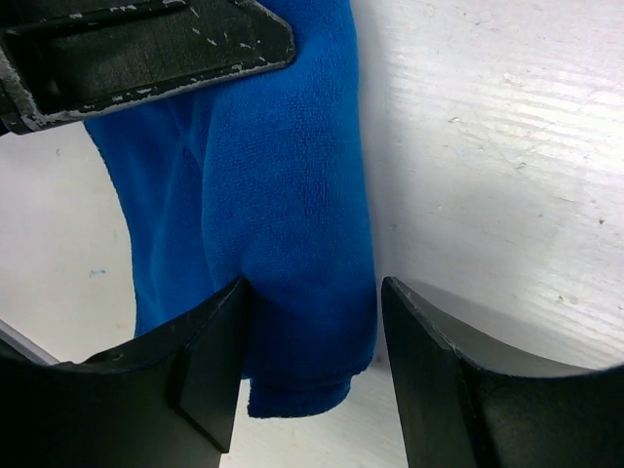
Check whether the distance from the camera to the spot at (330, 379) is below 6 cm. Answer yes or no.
No.
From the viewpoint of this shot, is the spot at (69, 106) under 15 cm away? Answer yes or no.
Yes.
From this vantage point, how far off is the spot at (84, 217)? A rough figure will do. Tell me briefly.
Roughly 24 cm from the viewpoint.
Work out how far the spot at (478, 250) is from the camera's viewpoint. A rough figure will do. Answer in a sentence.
It's 15 cm away.
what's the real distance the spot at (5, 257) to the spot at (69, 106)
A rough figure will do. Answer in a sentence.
They're about 24 cm apart.
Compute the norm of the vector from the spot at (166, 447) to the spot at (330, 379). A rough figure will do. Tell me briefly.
About 8 cm, straight-line.
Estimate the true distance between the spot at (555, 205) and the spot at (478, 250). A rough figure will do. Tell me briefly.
Close to 3 cm.
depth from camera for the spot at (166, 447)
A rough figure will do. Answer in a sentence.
That's 7 cm.
